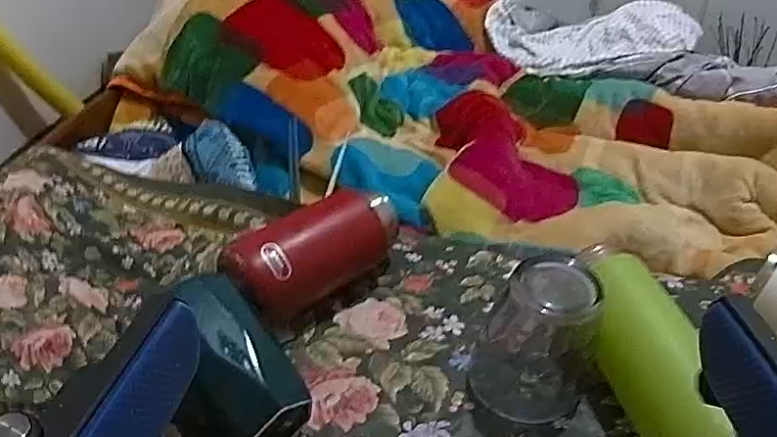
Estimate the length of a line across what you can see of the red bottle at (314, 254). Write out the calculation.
Real span ~ 6.1 cm
Endpoints: (292, 212), (336, 294)
Span in pixels = sqrt((336 - 292)**2 + (294 - 212)**2) = 93 px
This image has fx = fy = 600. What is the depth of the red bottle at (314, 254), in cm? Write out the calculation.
Distance from the camera = focal length * real span / span in pixels = 600 * 6.1 / 93 = 39.4 cm
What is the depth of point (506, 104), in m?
0.896
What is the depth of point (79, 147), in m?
0.679
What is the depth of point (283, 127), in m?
0.687
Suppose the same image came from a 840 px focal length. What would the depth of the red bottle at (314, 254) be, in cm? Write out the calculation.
Distance from the camera = focal length * real span / span in pixels = 840 * 6.1 / 93 = 55.1 cm
